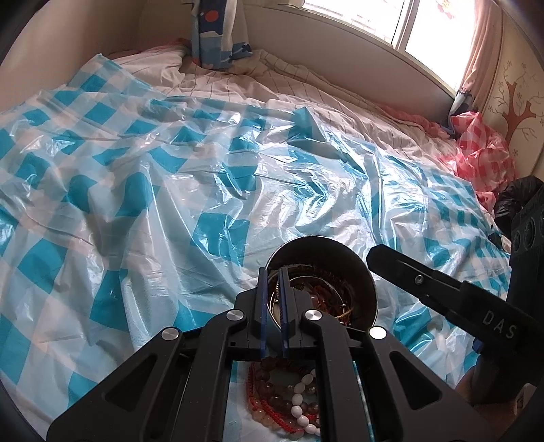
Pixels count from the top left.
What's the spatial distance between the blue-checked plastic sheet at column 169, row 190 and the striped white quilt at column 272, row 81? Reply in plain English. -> Best guess: 78.1 cm.
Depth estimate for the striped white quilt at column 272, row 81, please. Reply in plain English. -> 74.3 cm, roughly.
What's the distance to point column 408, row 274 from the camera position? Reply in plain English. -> It's 12.6 cm away.
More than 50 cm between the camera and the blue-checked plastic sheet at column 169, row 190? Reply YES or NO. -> NO
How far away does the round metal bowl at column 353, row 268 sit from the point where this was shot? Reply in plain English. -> It's roughly 17.5 cm from the lens.
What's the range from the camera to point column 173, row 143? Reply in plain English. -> 31.7 cm.
